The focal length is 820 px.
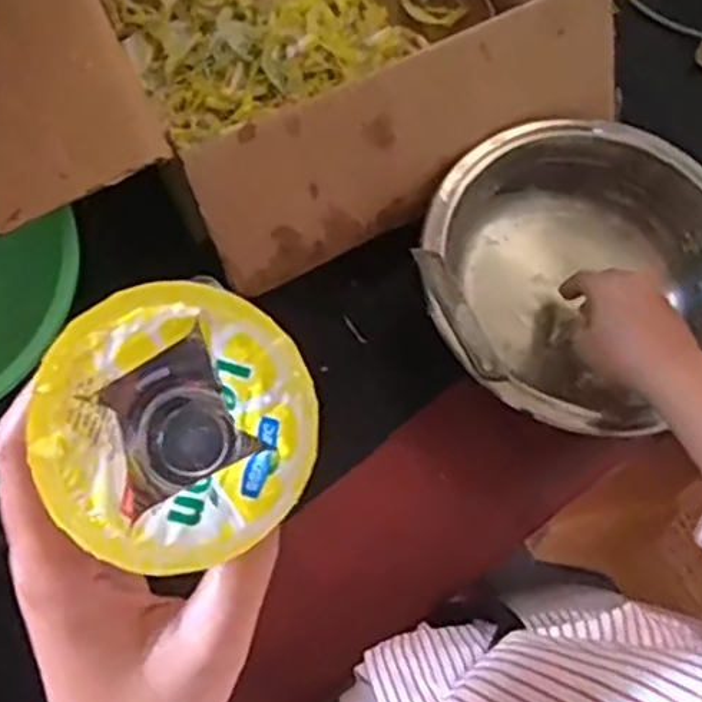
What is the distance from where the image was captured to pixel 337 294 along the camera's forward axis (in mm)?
603

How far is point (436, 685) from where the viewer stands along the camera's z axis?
38.4cm

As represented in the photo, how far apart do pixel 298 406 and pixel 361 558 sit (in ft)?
1.22

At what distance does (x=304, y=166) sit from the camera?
1.780 ft

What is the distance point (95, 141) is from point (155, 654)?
0.37m

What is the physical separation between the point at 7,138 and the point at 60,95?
0.04 m

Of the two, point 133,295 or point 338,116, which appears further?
point 338,116

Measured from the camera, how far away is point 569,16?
0.57m

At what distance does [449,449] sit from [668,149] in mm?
260

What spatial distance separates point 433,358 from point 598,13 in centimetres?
26.9

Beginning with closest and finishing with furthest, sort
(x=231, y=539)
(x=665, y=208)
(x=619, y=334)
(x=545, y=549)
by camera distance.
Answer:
(x=231, y=539)
(x=619, y=334)
(x=665, y=208)
(x=545, y=549)

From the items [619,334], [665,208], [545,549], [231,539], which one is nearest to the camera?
[231,539]

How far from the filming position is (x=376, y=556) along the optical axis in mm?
568

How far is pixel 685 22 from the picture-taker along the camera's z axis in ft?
2.36

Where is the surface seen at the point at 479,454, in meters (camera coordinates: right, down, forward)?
(0.088, 0.072, 0.587)

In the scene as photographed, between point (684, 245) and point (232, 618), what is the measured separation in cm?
49.7

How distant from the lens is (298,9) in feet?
2.07

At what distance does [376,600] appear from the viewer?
0.56m

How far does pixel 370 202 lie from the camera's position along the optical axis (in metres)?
0.58

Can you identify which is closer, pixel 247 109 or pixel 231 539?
pixel 231 539

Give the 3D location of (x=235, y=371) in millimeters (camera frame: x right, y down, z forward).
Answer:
(-31, 6, 216)

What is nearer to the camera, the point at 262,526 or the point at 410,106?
the point at 262,526

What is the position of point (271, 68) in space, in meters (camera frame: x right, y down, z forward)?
(-0.061, -0.215, 0.614)
